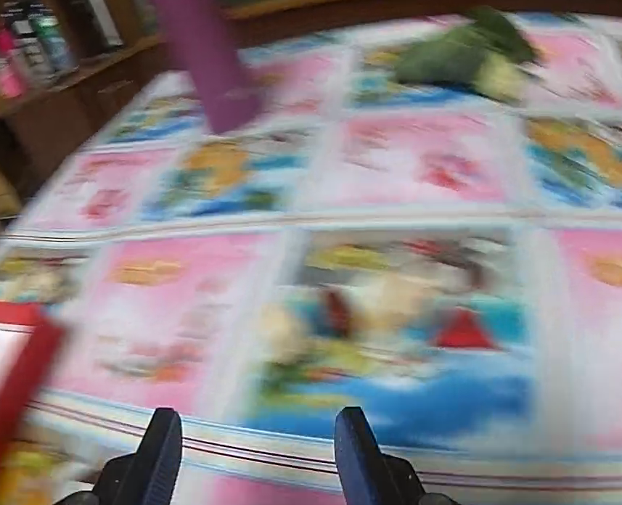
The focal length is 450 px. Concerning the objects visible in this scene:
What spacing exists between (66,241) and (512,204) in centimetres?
34.1

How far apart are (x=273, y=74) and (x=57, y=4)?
49.98 inches

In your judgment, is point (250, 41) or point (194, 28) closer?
point (194, 28)

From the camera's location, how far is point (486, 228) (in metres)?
0.234

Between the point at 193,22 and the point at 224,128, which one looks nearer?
the point at 193,22

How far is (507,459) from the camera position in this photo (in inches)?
5.57

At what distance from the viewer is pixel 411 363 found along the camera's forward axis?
0.601 feet

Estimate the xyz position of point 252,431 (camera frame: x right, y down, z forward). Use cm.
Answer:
(-2.3, 7.5, 17.6)

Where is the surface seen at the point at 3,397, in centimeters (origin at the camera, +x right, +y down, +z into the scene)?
(-16.5, 7.5, 19.1)

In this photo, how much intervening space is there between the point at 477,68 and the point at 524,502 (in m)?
0.329

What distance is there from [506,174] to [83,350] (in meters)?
0.285

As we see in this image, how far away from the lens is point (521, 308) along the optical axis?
19.1 cm

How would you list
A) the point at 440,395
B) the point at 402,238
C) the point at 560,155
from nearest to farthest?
1. the point at 440,395
2. the point at 402,238
3. the point at 560,155

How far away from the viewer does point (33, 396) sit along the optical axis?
21.3cm

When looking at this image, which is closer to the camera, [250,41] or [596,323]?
[596,323]

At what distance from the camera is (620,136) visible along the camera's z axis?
28.1 centimetres

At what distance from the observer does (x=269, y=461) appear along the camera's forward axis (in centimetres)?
16.3

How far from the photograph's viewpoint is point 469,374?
17.3cm

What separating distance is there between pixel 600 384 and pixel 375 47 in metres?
0.413

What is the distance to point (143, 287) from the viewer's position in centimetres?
26.6

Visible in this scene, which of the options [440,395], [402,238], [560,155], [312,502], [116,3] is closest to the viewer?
[312,502]

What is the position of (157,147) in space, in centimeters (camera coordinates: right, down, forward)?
(-15.5, -11.2, 43.6)

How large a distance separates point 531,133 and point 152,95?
48.0 centimetres
